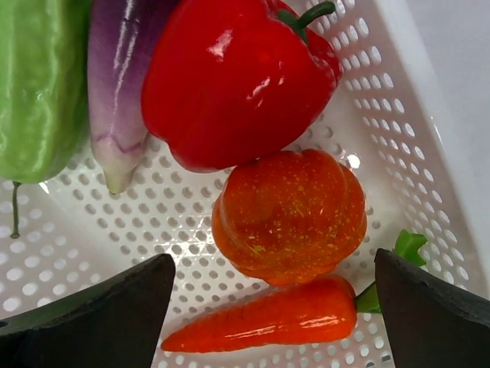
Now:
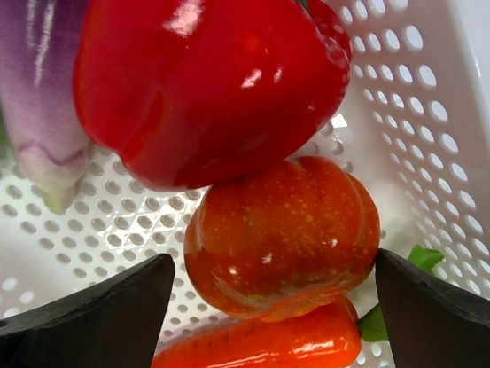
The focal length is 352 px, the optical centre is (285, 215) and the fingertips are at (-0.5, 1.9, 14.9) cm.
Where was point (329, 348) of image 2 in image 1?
[329, 320]
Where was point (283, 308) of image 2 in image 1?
[286, 269]
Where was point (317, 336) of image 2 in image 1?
[319, 309]
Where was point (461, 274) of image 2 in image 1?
[440, 268]
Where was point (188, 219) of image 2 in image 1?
[214, 203]
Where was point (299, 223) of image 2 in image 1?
[292, 191]
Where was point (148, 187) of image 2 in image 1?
[186, 169]
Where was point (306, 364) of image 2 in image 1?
[309, 335]
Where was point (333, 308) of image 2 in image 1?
[333, 284]
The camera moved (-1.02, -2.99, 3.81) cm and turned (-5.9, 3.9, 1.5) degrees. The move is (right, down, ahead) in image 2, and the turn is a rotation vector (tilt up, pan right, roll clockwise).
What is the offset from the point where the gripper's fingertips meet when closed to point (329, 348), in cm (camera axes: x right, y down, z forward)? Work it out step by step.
Same point in image 1: (329, 320)
Lens distortion: small
Without the rotation = (329, 320) rotated by (5.9, -3.9, -1.5) degrees = (306, 280)
Shift in y = 280 − 348 = -68 px
Pixels from centre = 280 − 215 = 65 px
Depth = (focal length × move down − pixels from centre × move ahead) / shift = (352 × (-2.99) − 65 × 3.81) / (-68) = (-1052.48 − 247.65) / (-68) = -1300.13 / (-68) = 19.1 cm
Right of the camera = (x − centre x) × depth / focal length = (329 − 285) × 19.1 / 352 = 2.4 cm
Down from the camera = (y − centre y) × depth / focal length = (348 − 215) × 19.1 / 352 = 7.2 cm
From the fingertips = (right, down, depth) − fingertips = (2.4, 7.2, 19.1) − (-0.5, 1.9, 14.9) = (2.9, 5.3, 4.2) cm
Between the fingers? no
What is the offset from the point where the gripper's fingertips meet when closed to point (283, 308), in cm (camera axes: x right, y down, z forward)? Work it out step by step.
Same point in image 1: (286, 269)
Lens distortion: small
Without the rotation = (286, 269) rotated by (5.9, -3.9, -1.5) degrees = (263, 233)
Shift in y = 233 − 308 = -75 px
Pixels from centre = 233 − 215 = 18 px
Depth = (focal length × move down − pixels from centre × move ahead) / shift = (352 × (-2.99) − 18 × 3.81) / (-75) = (-1052.48 − 68.58) / (-75) = -1121.06 / (-75) = 14.9 cm
Right of the camera = (x − centre x) × depth / focal length = (283 − 285) × 14.9 / 352 = -0.1 cm
Down from the camera = (y − centre y) × depth / focal length = (308 − 215) × 14.9 / 352 = 3.9 cm
From the fingertips = (right, down, depth) − fingertips = (-0.1, 3.9, 14.9) − (-0.5, 1.9, 14.9) = (0.4, 2.0, 0.0) cm
Between the fingers? maybe
